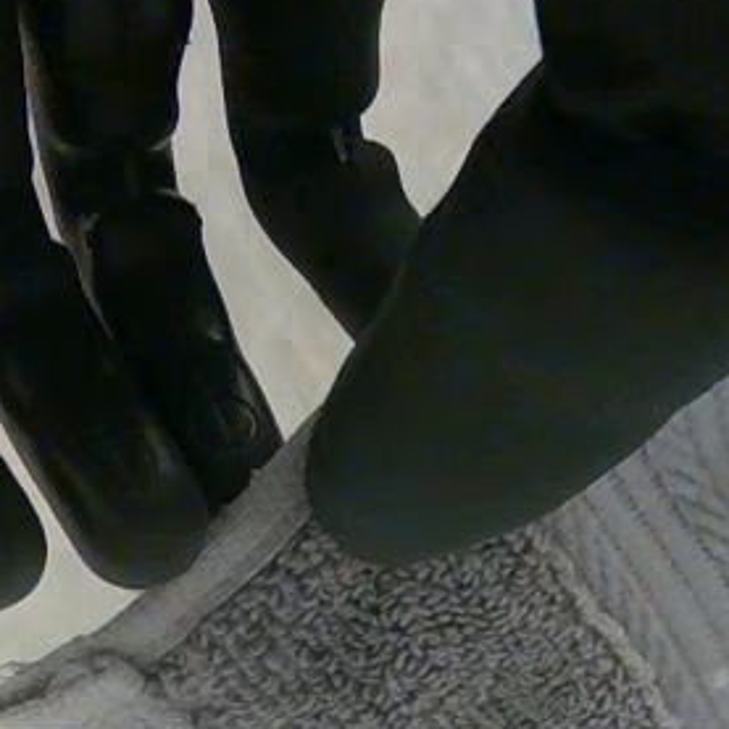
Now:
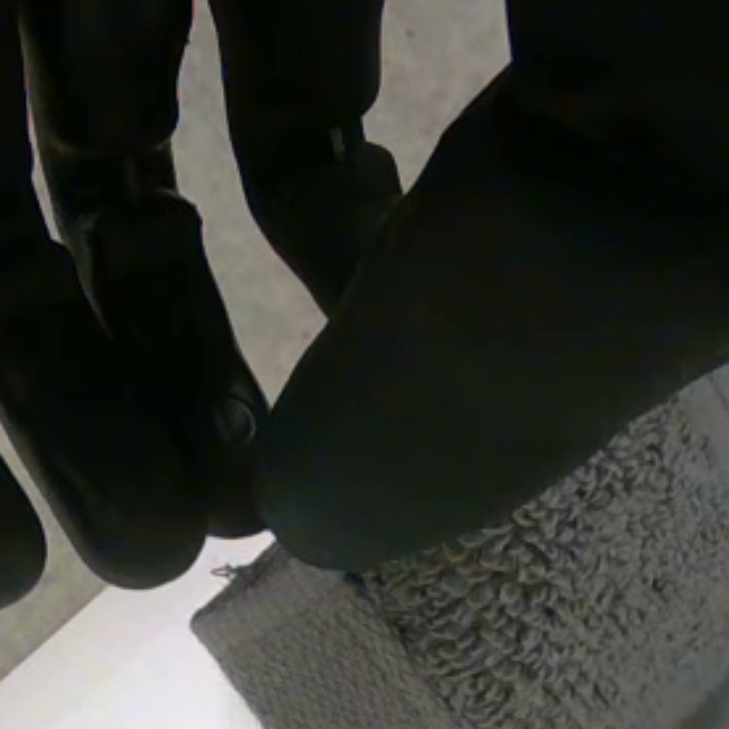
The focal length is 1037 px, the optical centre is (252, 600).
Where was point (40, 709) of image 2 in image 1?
out of view
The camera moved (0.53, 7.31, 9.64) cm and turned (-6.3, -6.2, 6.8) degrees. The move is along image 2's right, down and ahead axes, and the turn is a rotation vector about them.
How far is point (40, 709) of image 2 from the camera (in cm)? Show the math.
In image 1: out of view, so can't triangulate
Depth by eye ~ 54.8 cm
